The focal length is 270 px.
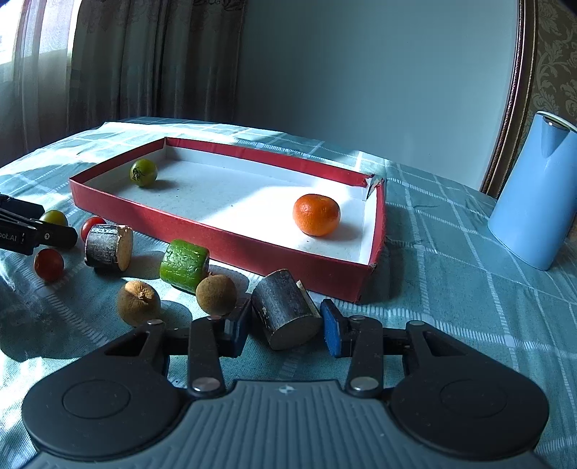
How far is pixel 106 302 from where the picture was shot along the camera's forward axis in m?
0.15

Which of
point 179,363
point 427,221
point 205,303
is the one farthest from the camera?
point 427,221

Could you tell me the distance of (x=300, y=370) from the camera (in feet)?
0.47

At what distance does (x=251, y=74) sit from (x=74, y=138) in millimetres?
995

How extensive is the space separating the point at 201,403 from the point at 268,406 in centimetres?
1.5

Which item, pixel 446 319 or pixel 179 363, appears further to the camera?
pixel 446 319

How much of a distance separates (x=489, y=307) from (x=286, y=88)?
1241mm

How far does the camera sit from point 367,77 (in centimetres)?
95.4

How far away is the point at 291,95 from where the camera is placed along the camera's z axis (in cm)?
113.5

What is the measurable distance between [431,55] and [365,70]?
0.30 metres

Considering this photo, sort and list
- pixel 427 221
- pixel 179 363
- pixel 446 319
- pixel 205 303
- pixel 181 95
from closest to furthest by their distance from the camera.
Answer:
pixel 179 363
pixel 205 303
pixel 446 319
pixel 427 221
pixel 181 95

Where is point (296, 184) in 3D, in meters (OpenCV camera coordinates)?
(0.011, -0.076, 0.351)

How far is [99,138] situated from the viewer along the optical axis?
0.47 meters

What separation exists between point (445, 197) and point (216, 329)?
499 millimetres

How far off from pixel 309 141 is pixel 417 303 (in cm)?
48.5

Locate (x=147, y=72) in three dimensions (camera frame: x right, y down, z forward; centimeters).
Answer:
(-53.8, -65.0, 78.0)

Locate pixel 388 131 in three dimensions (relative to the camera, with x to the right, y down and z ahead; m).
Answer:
(0.417, -0.457, 0.992)

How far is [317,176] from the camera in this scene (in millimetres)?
345

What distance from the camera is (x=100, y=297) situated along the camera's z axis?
6.16 inches

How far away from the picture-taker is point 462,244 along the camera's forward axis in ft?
0.97

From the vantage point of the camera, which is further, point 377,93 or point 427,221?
point 377,93

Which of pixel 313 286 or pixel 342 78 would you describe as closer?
pixel 313 286

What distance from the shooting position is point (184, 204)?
27.5 centimetres
